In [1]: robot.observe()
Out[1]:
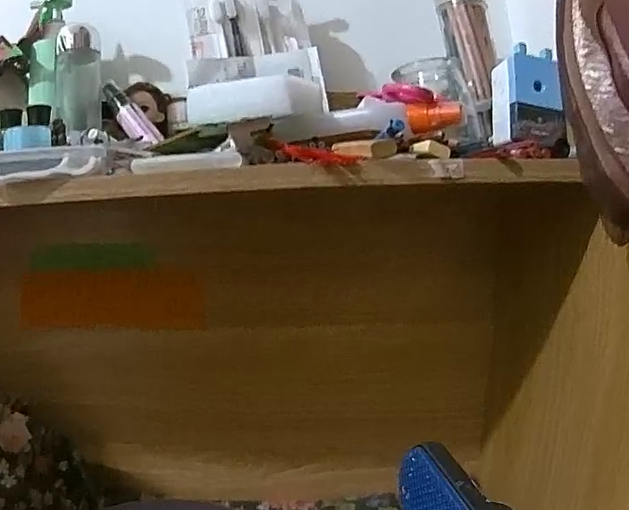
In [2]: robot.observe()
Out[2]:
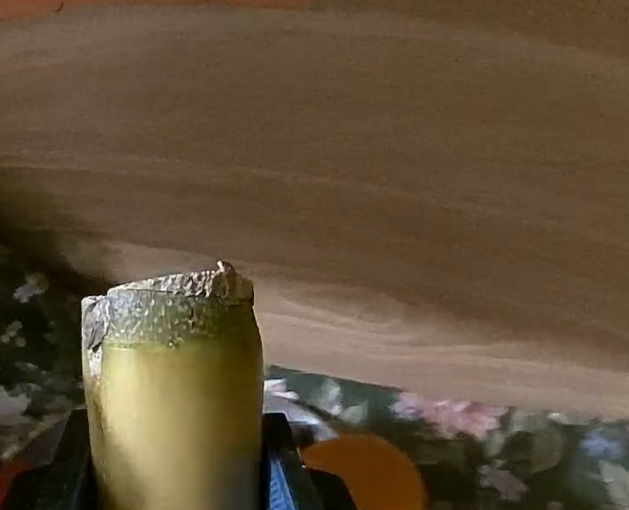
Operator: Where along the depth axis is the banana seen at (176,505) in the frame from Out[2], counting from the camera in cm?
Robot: 8.8cm
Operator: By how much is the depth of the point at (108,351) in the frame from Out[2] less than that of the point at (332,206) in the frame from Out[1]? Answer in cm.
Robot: 44.6cm
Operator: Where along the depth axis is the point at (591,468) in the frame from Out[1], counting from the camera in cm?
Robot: 34.0cm
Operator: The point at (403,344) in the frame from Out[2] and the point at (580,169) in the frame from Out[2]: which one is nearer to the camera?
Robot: The point at (580,169) in the frame from Out[2]
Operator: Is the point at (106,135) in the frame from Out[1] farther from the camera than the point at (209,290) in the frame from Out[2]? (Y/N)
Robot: Y
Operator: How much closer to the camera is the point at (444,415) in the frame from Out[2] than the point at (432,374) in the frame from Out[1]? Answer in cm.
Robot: 27.8cm
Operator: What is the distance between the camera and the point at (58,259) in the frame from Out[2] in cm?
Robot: 30.2cm
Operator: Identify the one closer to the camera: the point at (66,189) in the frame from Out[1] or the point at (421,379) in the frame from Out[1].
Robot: The point at (66,189) in the frame from Out[1]
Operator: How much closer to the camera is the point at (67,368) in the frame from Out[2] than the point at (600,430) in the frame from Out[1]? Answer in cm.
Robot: 6.1cm
